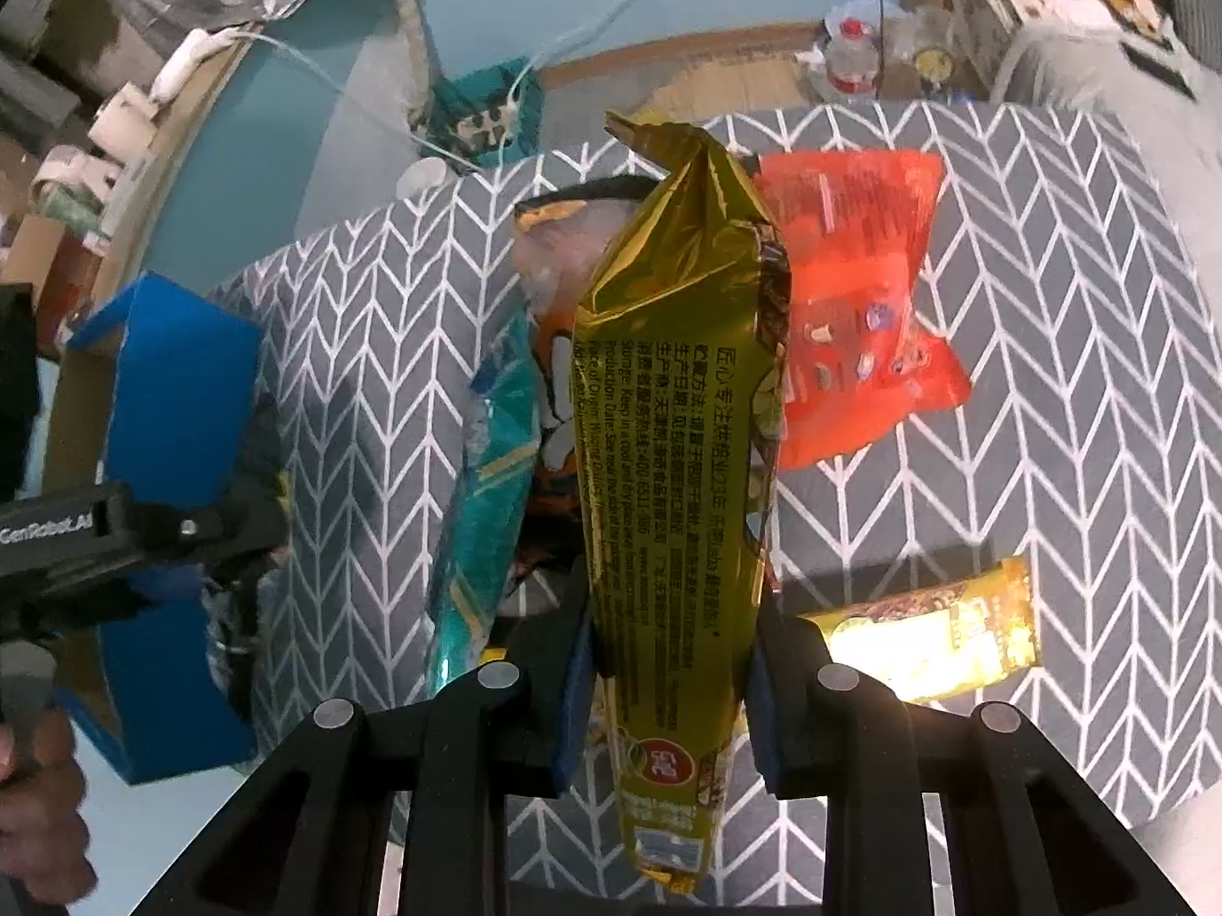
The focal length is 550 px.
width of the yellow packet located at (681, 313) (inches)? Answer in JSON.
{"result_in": 1.1}
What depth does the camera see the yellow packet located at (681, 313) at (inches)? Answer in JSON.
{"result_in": 2.8}
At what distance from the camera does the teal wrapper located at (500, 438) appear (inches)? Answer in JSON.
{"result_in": 6.3}
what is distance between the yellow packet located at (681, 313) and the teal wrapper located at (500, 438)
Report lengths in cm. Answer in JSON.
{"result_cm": 10.5}
